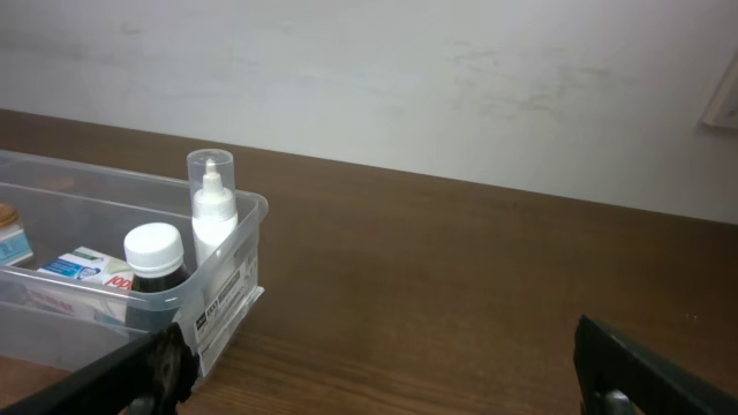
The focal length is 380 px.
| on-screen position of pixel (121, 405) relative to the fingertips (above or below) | below |
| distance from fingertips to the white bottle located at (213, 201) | 206 mm |
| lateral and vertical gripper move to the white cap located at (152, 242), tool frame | 128 mm left / 41 mm down |
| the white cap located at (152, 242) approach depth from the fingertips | 120 mm |
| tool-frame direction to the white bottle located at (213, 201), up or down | down |
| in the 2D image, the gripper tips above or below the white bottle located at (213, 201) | below |
